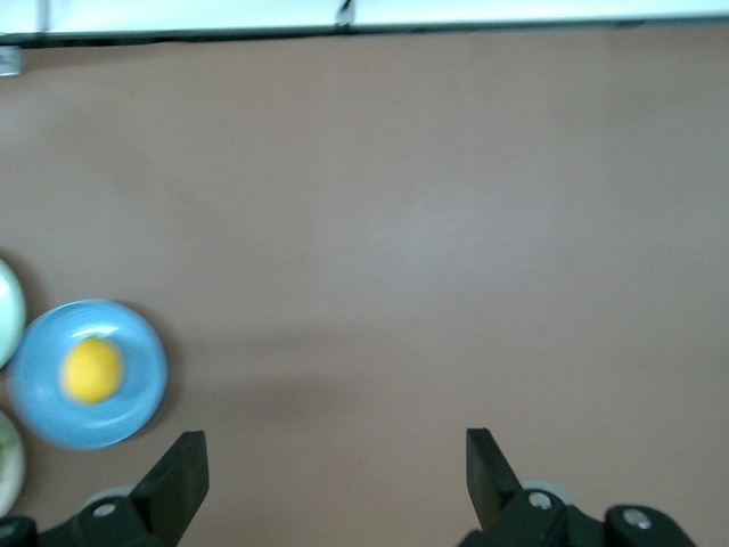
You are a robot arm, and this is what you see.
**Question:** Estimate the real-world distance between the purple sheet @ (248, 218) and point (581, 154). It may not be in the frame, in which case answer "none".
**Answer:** none

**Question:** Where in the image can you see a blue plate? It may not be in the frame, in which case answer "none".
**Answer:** (139, 342)

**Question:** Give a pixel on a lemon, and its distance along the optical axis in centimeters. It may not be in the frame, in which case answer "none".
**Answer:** (92, 370), 54.9 cm

